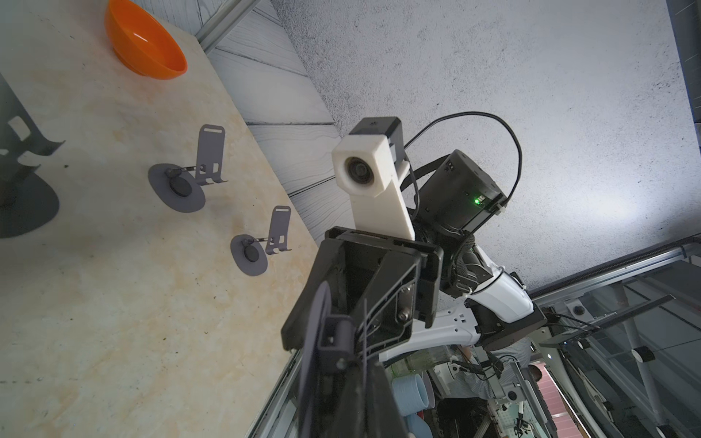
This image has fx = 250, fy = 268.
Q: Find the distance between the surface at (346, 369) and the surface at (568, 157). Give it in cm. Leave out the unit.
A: 74.3
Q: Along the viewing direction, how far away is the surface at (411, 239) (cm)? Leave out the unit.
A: 19.3
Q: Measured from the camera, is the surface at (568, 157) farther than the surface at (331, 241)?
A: yes
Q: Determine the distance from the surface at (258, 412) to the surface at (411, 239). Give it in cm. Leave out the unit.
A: 36.2
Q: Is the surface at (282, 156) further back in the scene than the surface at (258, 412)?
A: yes
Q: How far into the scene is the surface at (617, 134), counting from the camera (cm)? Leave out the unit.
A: 55.7
